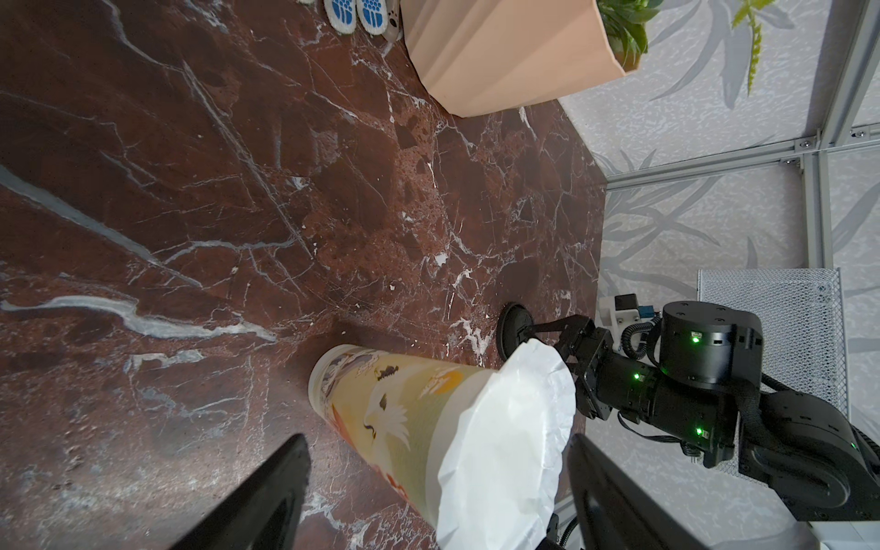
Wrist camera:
Prompt: What's the approach distance from the fingertips to the cup? I need it in m. Leave out the unit.
Response: 0.06

Prompt: do i go right to grab the cup? True or false?
Response: False

